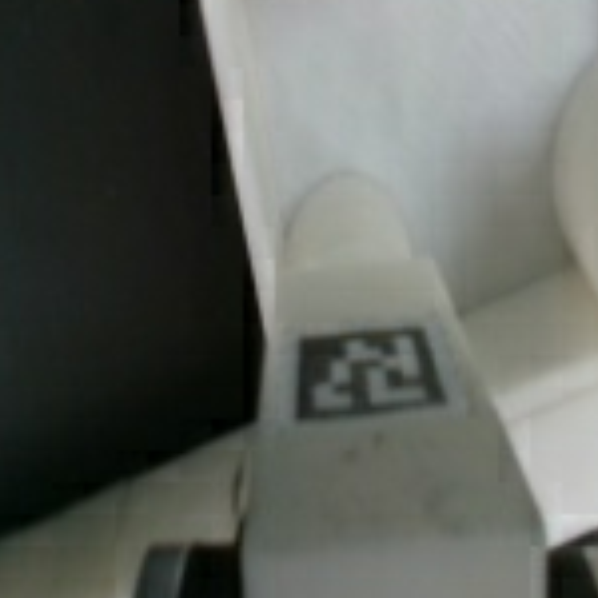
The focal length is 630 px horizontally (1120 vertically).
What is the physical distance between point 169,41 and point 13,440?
0.073 m

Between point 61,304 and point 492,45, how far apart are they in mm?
110

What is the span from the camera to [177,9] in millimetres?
144

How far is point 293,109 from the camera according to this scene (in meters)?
0.148

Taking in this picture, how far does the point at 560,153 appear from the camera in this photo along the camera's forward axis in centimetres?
14.6

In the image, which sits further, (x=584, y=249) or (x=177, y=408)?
(x=177, y=408)

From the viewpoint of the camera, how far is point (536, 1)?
0.460 feet

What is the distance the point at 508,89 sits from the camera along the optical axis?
0.477ft

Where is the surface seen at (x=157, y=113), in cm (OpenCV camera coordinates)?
(-3.3, -2.4, 14.9)

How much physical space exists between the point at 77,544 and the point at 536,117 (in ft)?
0.414

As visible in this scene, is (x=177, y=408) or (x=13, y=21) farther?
(x=177, y=408)

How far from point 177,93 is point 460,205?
0.070 meters

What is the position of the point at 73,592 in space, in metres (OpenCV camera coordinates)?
(-0.051, 0.038, 0.151)

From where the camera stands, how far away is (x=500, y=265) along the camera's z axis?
0.156 meters

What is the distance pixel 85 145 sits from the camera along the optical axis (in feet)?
0.497

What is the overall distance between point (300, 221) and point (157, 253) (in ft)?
0.119

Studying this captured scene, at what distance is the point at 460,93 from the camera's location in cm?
14.6

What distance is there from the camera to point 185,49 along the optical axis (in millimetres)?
146

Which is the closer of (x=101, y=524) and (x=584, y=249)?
(x=584, y=249)

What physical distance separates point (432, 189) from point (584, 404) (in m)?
0.044

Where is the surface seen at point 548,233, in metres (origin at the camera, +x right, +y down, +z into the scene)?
(0.062, -0.009, 0.154)
